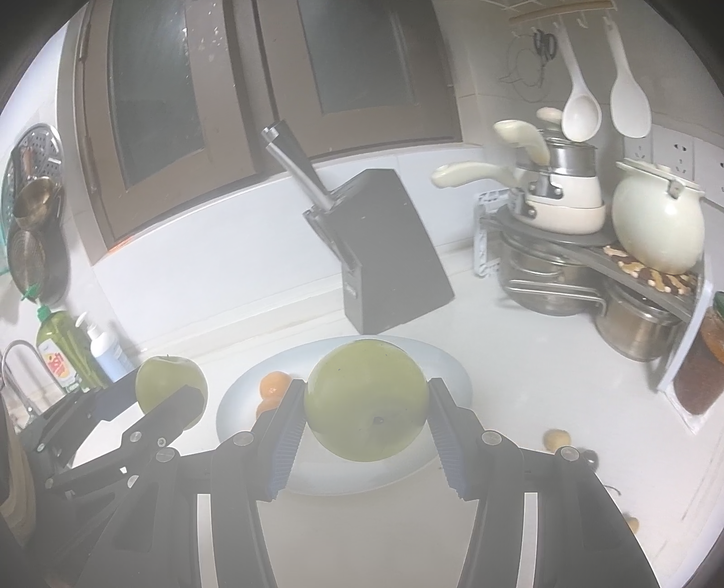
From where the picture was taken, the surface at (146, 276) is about 37.5 centimetres away.
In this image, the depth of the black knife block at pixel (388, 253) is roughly 36.3 centimetres.
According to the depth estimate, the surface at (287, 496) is 23.1 centimetres from the camera.
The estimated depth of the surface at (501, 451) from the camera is 6.7 centimetres.
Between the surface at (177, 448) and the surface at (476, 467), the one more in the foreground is the surface at (476, 467).
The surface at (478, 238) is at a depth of 45.0 centimetres.
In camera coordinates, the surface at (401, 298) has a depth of 40.9 centimetres.
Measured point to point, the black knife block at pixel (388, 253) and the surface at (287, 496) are 31.7 centimetres apart.
